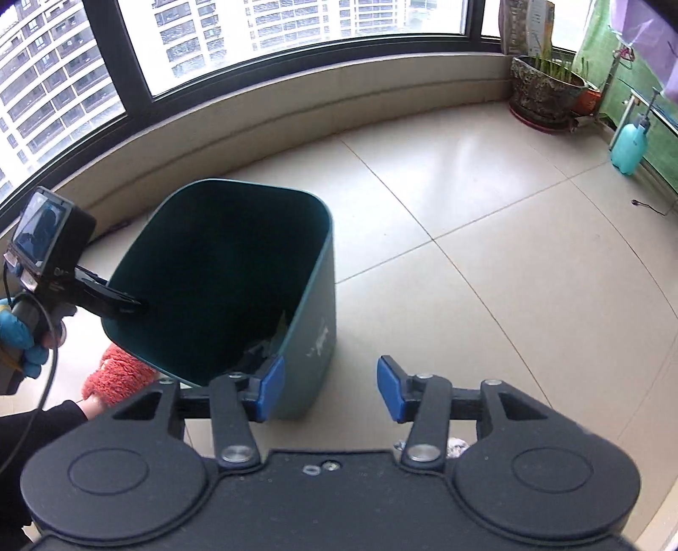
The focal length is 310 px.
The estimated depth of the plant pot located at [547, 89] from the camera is 73.3 cm.
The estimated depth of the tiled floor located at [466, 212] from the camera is 62.4 cm.
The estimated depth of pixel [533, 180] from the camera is 68.4 cm.
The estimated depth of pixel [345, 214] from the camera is 63.3 cm.
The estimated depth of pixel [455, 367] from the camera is 45.4 cm.
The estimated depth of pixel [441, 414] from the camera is 7.0 cm.
